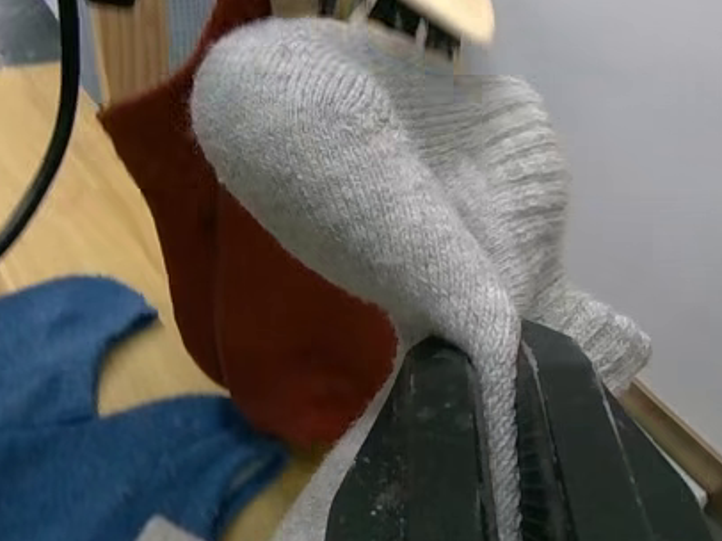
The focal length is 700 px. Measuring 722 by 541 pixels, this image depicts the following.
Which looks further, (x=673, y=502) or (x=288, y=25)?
(x=288, y=25)

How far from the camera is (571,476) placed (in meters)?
0.063

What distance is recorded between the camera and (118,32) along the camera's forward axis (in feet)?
1.570

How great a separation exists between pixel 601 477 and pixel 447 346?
0.089 feet

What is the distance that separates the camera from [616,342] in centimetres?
12.3

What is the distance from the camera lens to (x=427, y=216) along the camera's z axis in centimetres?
9.3

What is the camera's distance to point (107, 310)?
1.188ft

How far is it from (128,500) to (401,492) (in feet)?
0.814

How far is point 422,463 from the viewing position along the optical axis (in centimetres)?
6.5

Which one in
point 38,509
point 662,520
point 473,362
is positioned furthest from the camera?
point 38,509

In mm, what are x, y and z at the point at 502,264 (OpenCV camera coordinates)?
(22, -1, 108)

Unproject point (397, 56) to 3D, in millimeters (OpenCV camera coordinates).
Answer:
(6, -35, 114)

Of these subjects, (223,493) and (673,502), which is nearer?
(673,502)

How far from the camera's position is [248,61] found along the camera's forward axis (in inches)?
3.93

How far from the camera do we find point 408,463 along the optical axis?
6.6cm

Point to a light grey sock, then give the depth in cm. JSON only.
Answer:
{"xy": [370, 168], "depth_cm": 9.5}
